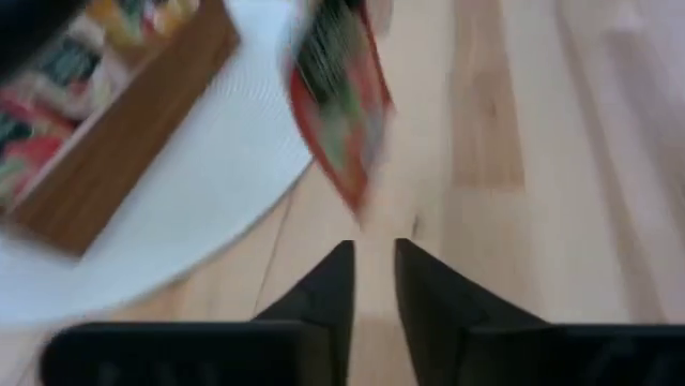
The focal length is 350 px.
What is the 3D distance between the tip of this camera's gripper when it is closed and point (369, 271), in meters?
0.071

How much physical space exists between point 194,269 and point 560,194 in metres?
0.205

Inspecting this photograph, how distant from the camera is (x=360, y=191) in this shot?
0.137 m

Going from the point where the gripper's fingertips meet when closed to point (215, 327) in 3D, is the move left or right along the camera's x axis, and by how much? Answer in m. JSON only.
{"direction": "left", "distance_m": 0.024}

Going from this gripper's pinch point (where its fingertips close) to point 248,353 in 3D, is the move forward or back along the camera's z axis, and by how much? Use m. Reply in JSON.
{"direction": "back", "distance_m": 0.075}

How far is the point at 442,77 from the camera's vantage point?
0.250 m

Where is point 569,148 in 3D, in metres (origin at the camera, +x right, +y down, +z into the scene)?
(0.127, -0.027, 0.195)

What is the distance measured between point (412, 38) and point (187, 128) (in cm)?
19.6

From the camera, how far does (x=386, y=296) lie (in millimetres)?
169

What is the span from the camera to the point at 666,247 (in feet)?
0.510

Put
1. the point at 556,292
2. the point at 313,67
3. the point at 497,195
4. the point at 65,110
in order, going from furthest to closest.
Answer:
the point at 65,110, the point at 497,195, the point at 556,292, the point at 313,67

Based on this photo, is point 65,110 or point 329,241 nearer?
point 329,241

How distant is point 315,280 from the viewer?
0.077m

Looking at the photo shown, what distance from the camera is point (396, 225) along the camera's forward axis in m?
0.190

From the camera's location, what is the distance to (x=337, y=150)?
0.119m

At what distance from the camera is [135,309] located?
193mm

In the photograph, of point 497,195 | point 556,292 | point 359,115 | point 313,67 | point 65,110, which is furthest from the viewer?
point 65,110

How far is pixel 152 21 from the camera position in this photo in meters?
0.273

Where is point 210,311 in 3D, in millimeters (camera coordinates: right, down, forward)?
(-71, 61, 182)

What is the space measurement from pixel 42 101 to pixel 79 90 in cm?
2.4

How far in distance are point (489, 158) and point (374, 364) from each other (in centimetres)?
13.0

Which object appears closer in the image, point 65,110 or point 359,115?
point 359,115

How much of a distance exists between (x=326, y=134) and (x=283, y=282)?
0.100 metres

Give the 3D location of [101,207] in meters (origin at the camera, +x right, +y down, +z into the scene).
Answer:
(-0.161, 0.008, 0.227)

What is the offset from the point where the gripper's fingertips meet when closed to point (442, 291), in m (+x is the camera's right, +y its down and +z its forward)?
(0.010, 0.000, -0.039)

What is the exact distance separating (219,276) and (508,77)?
226 millimetres
